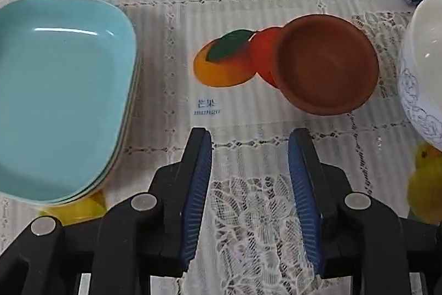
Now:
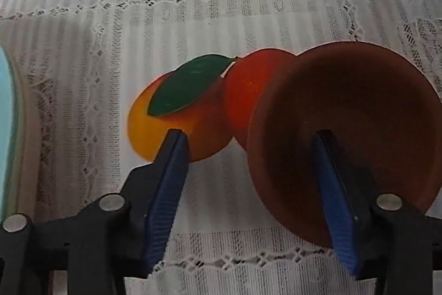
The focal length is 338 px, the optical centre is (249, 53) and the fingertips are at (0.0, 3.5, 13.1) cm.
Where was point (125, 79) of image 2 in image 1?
[190, 42]
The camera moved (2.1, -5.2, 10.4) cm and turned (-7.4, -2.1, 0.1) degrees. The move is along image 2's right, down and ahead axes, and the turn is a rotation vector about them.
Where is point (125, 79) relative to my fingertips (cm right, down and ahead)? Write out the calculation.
Match in image 1: (190, 42)
Lens distortion: small
With the camera's turn undone = (190, 42) rotated by (7.4, 2.1, -0.1) degrees = (202, -2)
Parallax in y = -2 - 79 = -81 px
Pixels from centre = -2 - 53 = -55 px
Depth = (focal length * move down - pixels from centre * move ahead) / parallax = (338 * (-5.2) - (-55) * 10.4) / (-81) = (-1757.6 - (-572)) / (-81) = -1185.6 / (-81) = 14.6 cm
Right of the camera ~ -5.7 cm
Down from the camera ~ 1.2 cm
From the fingertips = (right, down, depth) - fingertips = (-5.7, 1.2, 14.6) - (0.0, 3.5, 13.1) = (-5.7, -2.3, 1.5) cm
Would the fingertips close on that exact spot? no
